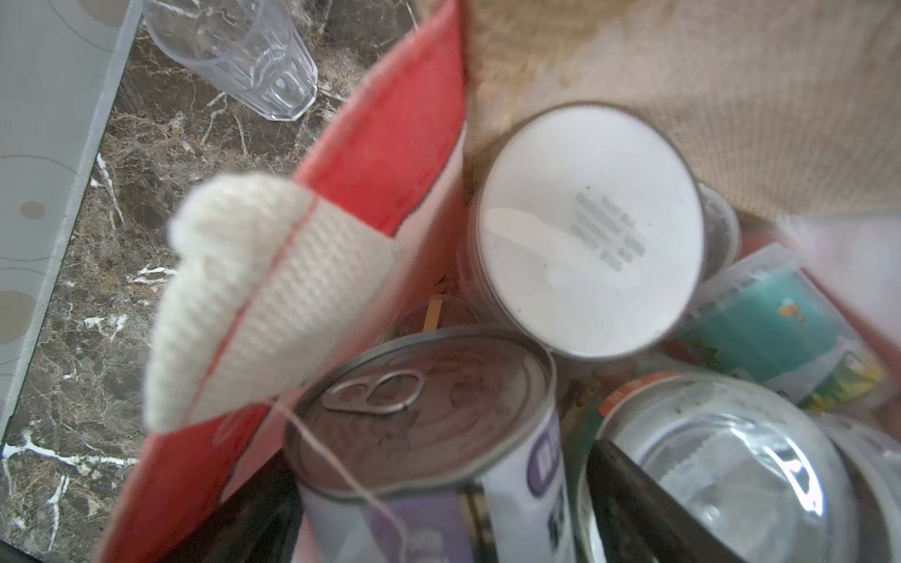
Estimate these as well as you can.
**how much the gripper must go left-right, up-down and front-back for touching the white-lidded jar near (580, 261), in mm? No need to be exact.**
right by 46, up by 45, forward by 37

